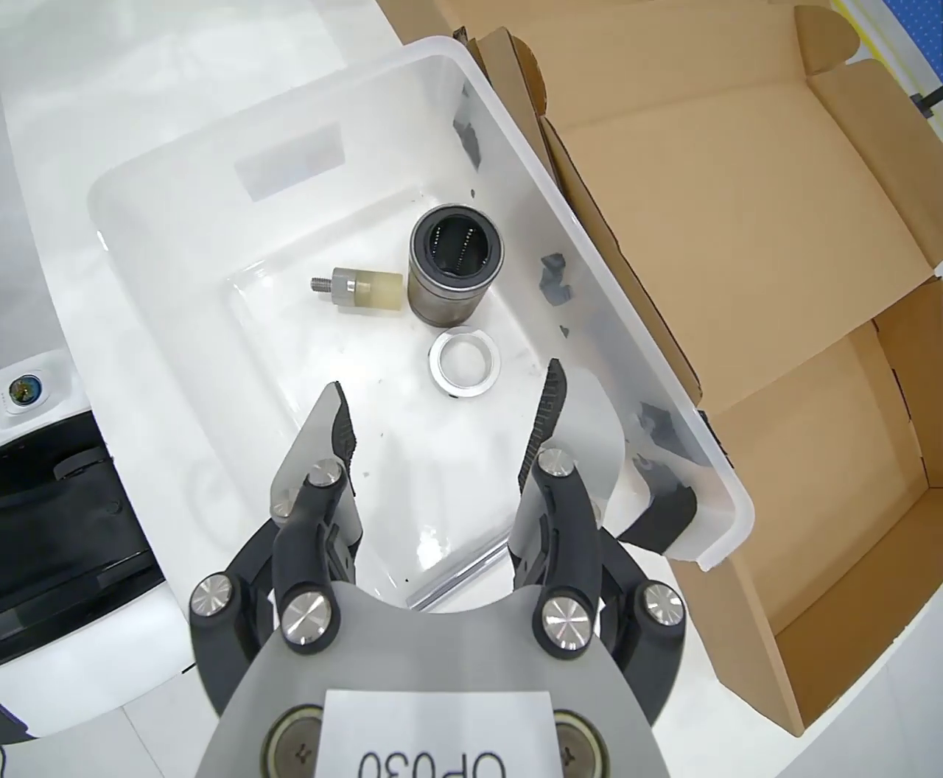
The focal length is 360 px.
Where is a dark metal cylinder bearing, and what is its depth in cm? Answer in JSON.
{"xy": [456, 266], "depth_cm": 21.5}
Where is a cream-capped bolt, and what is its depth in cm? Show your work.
Position in the image: (365, 289)
Endpoints: (356, 306), (359, 270)
Size in pixels = √((359 - 356)² + (306 - 270)²) = 36 px
Real size ≈ 2.4 cm
Depth = focal length · real size / size in pixels = 360 · 2.4 / 36 = 24.0 cm
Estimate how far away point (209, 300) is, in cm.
24.6
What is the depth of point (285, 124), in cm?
17.5
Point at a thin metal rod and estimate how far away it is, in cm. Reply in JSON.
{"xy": [460, 570], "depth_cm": 24.0}
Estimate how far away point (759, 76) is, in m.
0.274
